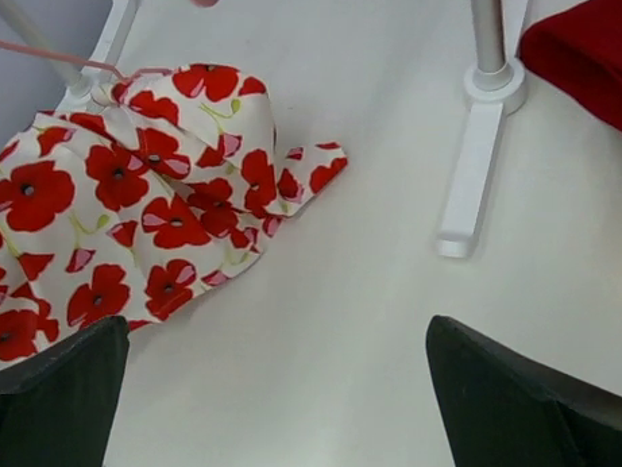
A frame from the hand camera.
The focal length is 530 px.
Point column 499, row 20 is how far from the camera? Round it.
Measured from the camera, point column 499, row 20 is 0.45 meters away.
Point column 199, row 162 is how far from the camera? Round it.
Measured from the camera, point column 199, row 162 is 0.45 meters away.
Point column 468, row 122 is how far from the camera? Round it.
Measured from the camera, point column 468, row 122 is 0.51 meters away.
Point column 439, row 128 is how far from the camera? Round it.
Measured from the camera, point column 439, row 128 is 0.54 meters away.
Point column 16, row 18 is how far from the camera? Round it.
Measured from the camera, point column 16, row 18 is 0.60 meters away.
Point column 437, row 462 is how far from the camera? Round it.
Measured from the camera, point column 437, row 462 is 0.41 meters away.
